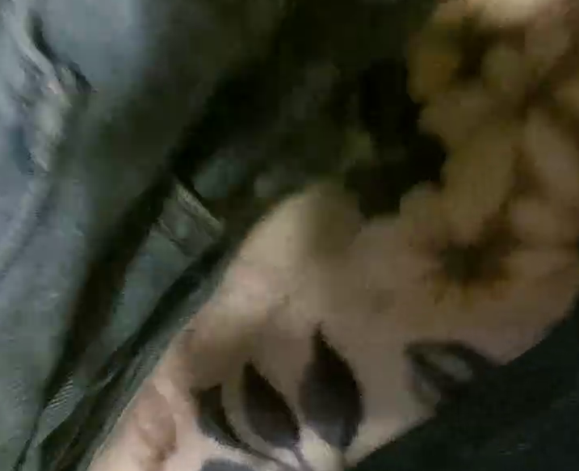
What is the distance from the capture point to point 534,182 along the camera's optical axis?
0.089m

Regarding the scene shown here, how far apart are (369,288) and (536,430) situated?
4.6 cm

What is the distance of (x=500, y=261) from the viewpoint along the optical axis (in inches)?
3.61

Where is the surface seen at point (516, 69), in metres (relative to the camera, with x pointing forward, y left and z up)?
(0.092, -0.044, 0.037)

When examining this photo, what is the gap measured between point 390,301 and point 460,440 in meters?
0.033

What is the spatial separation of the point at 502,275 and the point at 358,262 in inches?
1.20

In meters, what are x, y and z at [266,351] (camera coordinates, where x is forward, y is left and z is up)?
(0.114, 0.006, -0.027)

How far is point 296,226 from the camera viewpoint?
4.45 inches

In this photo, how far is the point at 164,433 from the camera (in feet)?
0.420

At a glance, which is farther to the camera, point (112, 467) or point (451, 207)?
point (112, 467)

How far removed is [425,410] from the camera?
9.6 centimetres

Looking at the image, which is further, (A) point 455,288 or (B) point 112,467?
(B) point 112,467

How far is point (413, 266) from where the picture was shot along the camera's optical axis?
10.0 centimetres

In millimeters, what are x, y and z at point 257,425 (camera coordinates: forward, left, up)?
(115, 9, -45)

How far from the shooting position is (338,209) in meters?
0.109

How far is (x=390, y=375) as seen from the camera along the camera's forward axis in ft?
0.329

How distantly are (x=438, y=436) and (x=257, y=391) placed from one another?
4.5 cm

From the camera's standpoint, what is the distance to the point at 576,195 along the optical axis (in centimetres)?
8.5

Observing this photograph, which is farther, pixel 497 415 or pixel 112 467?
pixel 112 467

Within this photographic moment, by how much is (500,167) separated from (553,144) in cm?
1.2
